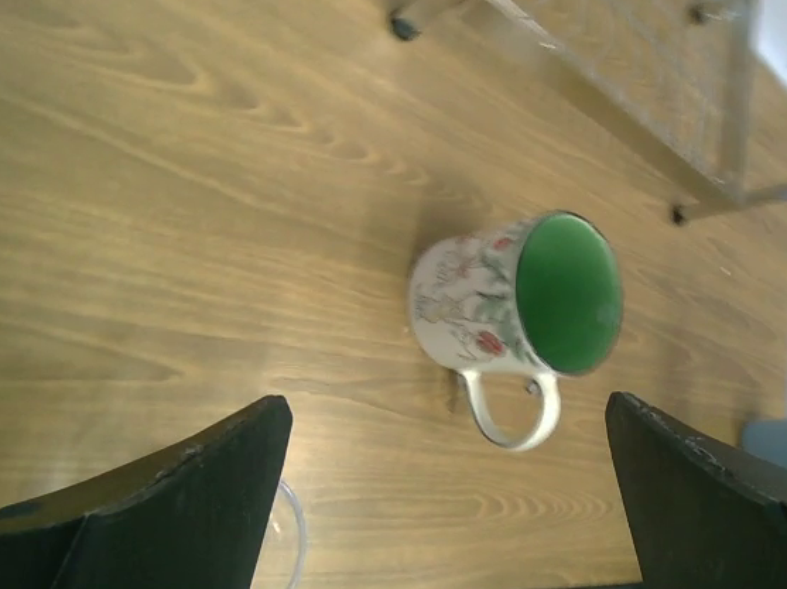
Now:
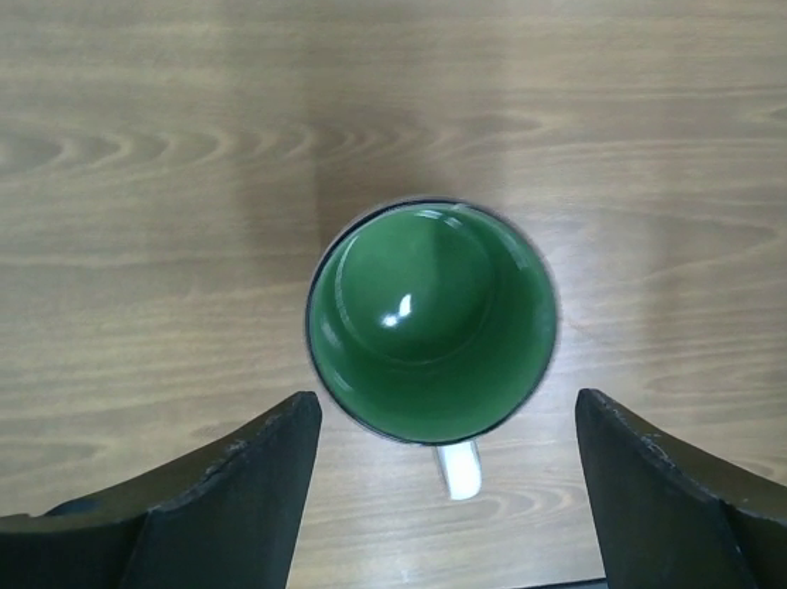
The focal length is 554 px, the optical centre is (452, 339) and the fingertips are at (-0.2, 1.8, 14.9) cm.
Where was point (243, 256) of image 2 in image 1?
[359, 240]
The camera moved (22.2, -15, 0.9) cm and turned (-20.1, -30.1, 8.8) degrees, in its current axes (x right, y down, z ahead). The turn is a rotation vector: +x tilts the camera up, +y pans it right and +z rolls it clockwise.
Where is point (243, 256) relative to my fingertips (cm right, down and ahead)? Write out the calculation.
Same point in image 1: (359, 240)
Lens distortion: small
Corrected for the turn = (359, 240) rotated by (20.1, 30.1, -8.8) degrees = (635, -5)
Parallax in x = 635 - 243 = 392 px
Pixels from centre = 635 - 452 = 183 px
Depth = (focal length * move right - pixels from centre * move ahead) / parallax = (554 * 22.2 - 183 * 0.9) / 392 = (12298.8 - 164.7) / 392 = 12134.1 / 392 = 31.0 cm
Right of the camera = (x - centre x) * depth / focal length = (243 - 452) * 31.0 / 554 = -11.7 cm
Down from the camera = (y - centre y) * depth / focal length = (256 - 339) * 31.0 / 554 = -4.6 cm
From the fingertips = (right, down, depth) - fingertips = (-11.7, -4.6, 31.0) - (-0.2, 1.8, 14.9) = (-11.5, -6.4, 16.1) cm
Would closing now pinch that exact spot? no
